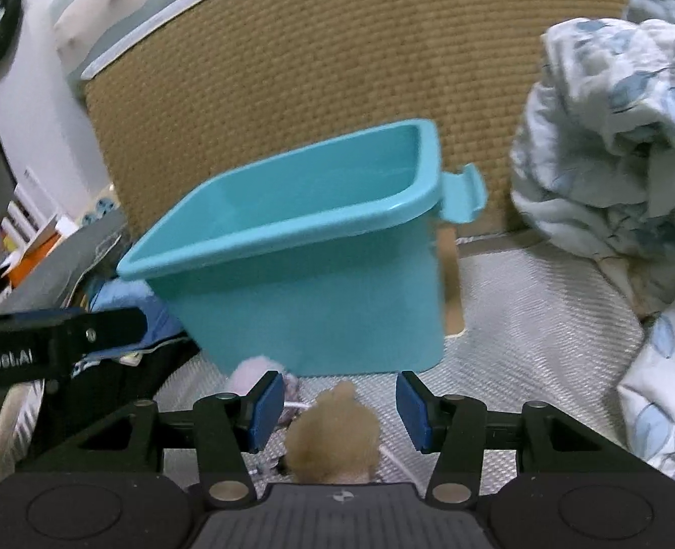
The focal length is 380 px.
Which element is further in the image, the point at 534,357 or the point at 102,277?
the point at 102,277

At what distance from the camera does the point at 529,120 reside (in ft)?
0.981

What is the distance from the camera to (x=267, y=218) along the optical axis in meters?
0.411

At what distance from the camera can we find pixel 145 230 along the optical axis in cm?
59.7

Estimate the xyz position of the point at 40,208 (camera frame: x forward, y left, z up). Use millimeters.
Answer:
(621, 643, 152)

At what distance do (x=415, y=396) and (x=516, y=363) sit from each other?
0.189 metres

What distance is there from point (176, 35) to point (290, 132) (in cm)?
23.7

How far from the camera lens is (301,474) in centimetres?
20.4

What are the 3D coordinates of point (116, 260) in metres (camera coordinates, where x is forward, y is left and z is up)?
(0.543, 0.361, 0.026)

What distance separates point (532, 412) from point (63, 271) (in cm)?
57.7

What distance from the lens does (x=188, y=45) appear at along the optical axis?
43.6 cm

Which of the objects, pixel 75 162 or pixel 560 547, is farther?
pixel 75 162

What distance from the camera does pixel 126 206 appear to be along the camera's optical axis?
575mm

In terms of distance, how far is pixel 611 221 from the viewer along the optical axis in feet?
0.835

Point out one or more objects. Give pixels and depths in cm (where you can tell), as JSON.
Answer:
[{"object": "bin", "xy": [307, 289], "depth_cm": 25.3}, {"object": "tan fluffy ball", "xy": [334, 435], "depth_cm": 21.1}, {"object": "pink ball", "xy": [256, 373]}]

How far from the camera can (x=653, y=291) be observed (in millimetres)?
218

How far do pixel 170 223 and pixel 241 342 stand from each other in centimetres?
14.0

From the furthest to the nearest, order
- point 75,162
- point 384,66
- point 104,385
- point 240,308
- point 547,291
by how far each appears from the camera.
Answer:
1. point 75,162
2. point 384,66
3. point 104,385
4. point 547,291
5. point 240,308
